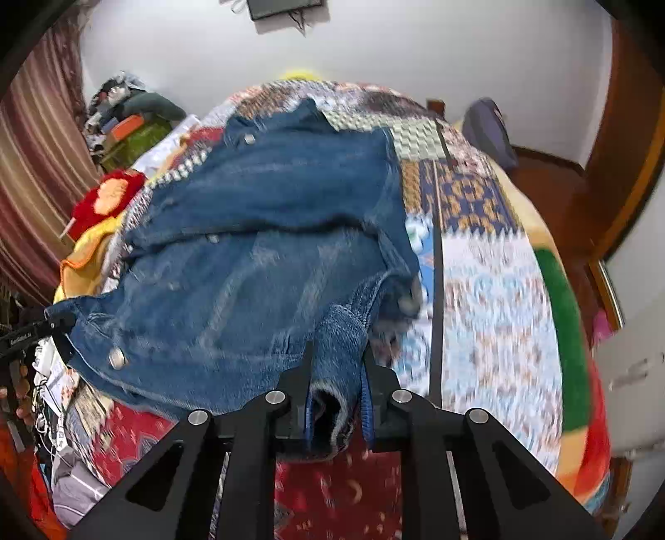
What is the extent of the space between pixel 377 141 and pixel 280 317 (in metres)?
0.28

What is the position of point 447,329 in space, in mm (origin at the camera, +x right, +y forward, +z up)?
(90, 189, -39)

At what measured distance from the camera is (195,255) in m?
0.27

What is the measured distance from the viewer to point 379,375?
0.296ft

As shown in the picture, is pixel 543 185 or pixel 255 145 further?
pixel 543 185

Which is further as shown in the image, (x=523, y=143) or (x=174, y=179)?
(x=523, y=143)

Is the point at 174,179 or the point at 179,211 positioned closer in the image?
the point at 179,211

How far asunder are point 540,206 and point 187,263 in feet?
5.07

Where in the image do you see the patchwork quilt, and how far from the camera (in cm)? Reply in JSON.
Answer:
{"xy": [489, 291], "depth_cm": 19.6}

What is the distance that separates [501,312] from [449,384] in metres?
0.08

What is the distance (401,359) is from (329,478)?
10.2cm

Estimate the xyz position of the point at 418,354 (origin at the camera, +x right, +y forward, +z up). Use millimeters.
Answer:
(63, 182, -56)

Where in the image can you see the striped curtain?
(36, 187)

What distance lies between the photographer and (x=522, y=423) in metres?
0.12

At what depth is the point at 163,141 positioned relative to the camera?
824 mm

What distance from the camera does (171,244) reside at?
304 millimetres

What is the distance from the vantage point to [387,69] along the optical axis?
106.0 centimetres

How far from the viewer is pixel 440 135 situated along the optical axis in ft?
1.28

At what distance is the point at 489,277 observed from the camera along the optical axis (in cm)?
20.4
